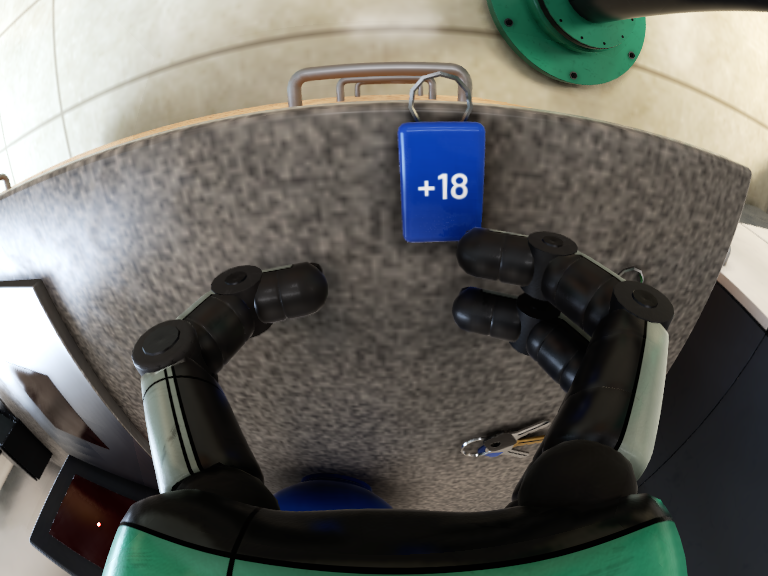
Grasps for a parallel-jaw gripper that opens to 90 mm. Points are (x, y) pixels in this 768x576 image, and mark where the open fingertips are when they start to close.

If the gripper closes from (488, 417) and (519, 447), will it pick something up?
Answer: Yes

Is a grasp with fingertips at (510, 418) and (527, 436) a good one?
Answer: Yes

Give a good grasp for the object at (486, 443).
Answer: [[492, 422], [519, 442]]

